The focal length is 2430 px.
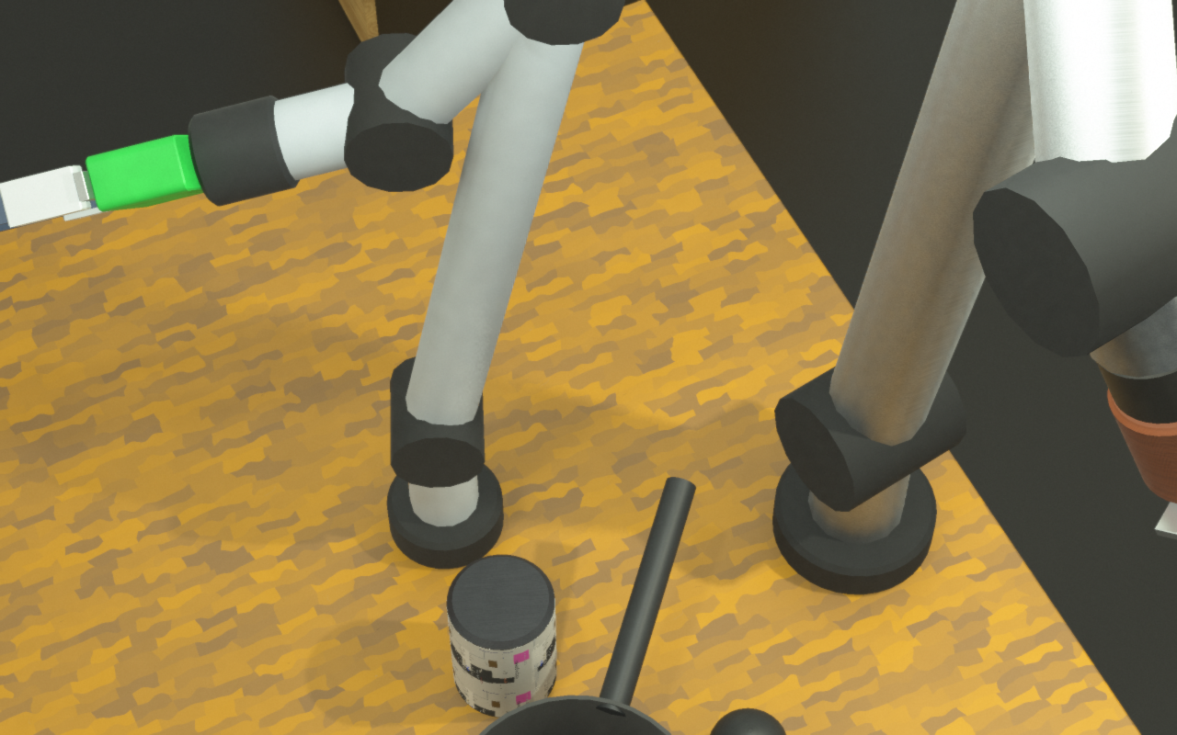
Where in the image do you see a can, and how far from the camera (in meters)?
(502, 634), 1.637 meters

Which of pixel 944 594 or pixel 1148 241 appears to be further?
pixel 944 594

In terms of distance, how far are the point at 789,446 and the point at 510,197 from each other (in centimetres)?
34.7

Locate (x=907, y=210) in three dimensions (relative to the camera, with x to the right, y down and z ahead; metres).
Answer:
(0.186, -0.092, 1.423)

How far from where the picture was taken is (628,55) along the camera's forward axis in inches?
81.87

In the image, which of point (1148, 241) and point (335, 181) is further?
point (335, 181)

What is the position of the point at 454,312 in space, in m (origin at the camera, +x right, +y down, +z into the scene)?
(-0.086, -0.035, 1.562)

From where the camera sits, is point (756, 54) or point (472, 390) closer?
point (472, 390)

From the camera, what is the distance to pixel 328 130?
4.738 ft

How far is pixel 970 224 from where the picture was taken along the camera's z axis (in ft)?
4.603

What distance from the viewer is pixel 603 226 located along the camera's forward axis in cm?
197.4

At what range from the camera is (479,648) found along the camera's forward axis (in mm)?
1639

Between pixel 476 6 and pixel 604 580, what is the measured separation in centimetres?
56.6

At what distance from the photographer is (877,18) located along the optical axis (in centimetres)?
317.3

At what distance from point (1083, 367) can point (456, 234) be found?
150.4 centimetres

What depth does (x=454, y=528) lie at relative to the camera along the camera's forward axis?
1.771 metres

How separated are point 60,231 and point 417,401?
46.5 centimetres

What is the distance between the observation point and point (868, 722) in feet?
5.645
